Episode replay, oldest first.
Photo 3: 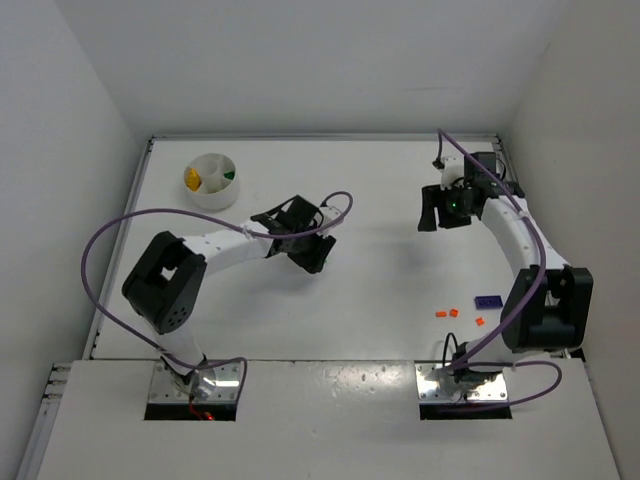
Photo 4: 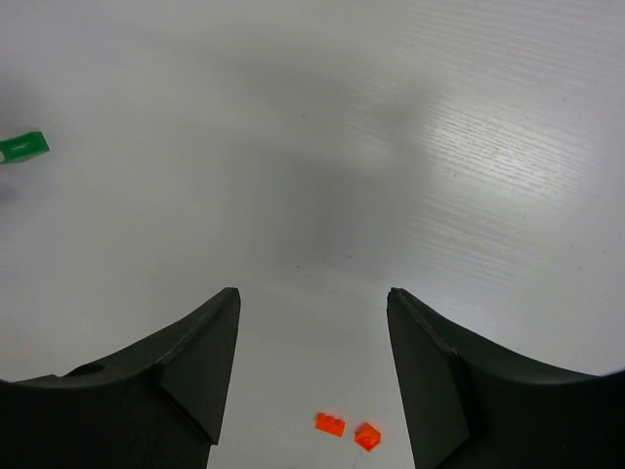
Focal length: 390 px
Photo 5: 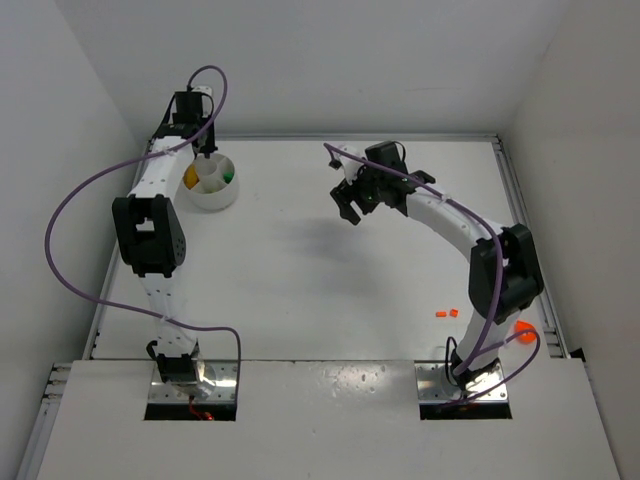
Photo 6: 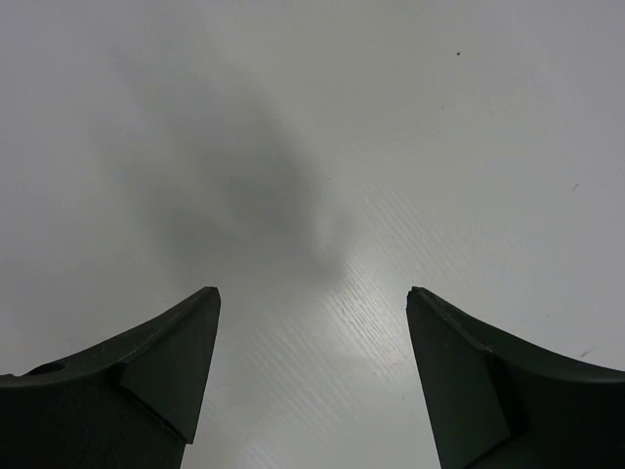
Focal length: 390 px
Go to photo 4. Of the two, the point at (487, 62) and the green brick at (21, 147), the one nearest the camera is the point at (487, 62).
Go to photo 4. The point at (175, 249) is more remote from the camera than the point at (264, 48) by 0.06 metres.
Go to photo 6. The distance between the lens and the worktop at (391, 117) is 0.28 metres.
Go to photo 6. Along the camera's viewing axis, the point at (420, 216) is 0.29 metres out.
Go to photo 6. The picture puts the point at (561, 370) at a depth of 0.07 metres.
